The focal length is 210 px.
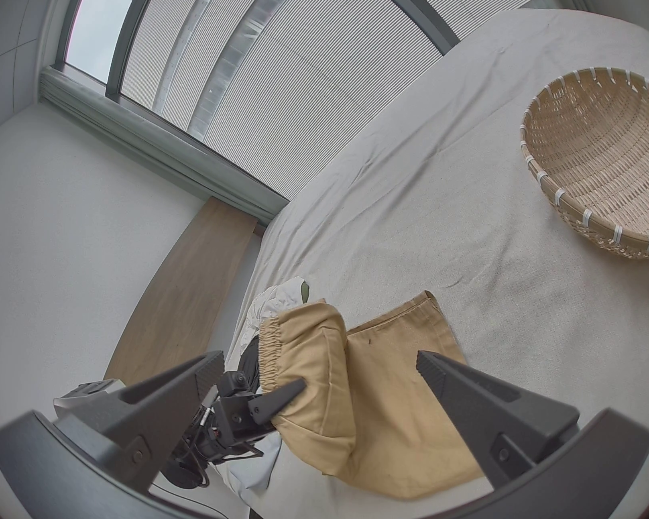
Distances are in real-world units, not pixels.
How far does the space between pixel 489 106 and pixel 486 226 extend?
12.75 inches

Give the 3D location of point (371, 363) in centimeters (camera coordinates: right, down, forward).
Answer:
(7.3, 16.1, 30.3)

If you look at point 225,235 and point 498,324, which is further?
point 225,235

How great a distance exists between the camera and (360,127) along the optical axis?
1035 millimetres

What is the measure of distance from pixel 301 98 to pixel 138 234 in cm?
119.9

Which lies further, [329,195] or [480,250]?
[329,195]

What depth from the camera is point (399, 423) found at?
228mm

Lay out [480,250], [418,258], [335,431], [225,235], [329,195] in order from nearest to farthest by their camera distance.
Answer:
[335,431] → [480,250] → [418,258] → [329,195] → [225,235]

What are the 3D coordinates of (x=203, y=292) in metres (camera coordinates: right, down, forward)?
(-0.640, 0.182, 1.003)

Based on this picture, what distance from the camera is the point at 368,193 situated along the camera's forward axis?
0.571m

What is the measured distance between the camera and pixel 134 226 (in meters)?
0.923

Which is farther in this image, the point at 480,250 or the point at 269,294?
the point at 269,294

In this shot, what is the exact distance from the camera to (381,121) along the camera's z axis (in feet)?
2.532

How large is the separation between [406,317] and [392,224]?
0.215 metres

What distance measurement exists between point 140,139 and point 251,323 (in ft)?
4.566

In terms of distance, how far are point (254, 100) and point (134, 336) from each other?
136.1 centimetres

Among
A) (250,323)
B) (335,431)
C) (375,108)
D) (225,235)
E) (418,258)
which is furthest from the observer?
(225,235)

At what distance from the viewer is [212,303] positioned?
1006 mm

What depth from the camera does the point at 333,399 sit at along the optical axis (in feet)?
0.610

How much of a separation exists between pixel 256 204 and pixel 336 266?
104.4 cm

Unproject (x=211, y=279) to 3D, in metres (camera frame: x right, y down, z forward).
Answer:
(-0.628, 0.114, 1.070)

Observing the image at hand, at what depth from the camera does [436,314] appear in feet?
0.836

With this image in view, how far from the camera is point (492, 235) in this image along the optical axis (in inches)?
9.59
